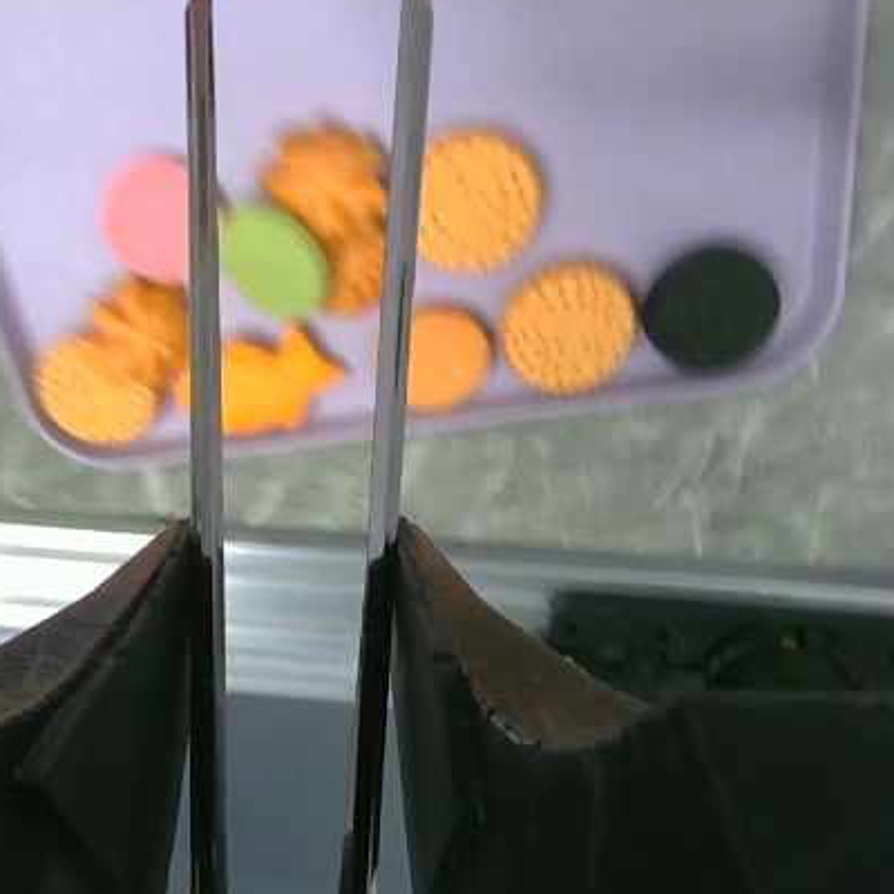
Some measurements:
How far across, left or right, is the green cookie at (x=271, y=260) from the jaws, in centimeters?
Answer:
Left by 1.4 centimetres.
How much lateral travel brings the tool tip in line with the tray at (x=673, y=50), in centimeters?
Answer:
Right by 11.6 centimetres.
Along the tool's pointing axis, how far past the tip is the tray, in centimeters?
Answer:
About 19.3 centimetres.
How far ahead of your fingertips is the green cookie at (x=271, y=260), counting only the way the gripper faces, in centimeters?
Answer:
About 16.0 centimetres.
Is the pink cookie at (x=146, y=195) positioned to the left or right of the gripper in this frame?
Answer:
Left.
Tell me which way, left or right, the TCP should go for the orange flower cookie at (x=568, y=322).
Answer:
Right.
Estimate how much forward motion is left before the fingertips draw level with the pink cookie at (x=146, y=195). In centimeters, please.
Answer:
About 18.4 centimetres.
